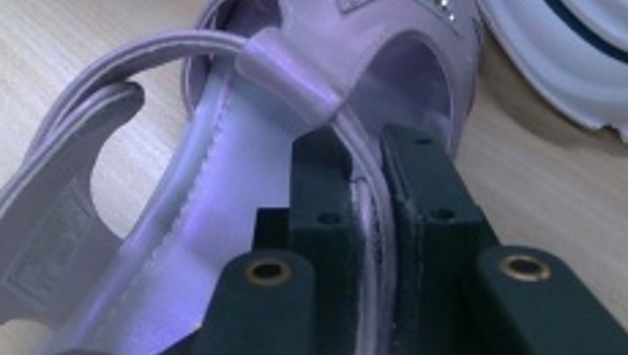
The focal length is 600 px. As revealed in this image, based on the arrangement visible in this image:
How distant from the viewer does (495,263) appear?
0.071 meters

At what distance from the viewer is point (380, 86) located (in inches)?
4.95

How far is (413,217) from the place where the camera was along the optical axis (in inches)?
3.10

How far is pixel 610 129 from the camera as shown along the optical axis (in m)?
0.167

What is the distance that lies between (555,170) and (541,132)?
0.012 meters

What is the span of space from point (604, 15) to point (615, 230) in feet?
0.178

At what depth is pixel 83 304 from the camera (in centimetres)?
11.2

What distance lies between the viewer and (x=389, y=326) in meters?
0.086

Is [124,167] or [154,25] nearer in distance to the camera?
[124,167]

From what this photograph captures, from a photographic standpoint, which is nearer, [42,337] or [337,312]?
[337,312]

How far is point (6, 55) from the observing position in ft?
0.558

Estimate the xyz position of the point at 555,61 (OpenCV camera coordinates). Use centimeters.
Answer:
(6.2, -3.0, 15.1)

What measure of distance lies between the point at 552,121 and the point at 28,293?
138 mm

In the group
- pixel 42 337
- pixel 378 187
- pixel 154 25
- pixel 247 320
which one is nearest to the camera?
pixel 247 320

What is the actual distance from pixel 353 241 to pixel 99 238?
5.8cm

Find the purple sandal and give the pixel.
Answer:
(184, 211)

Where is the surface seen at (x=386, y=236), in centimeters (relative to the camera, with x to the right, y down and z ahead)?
(1.0, 0.8, 8.7)

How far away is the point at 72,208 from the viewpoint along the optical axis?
105mm
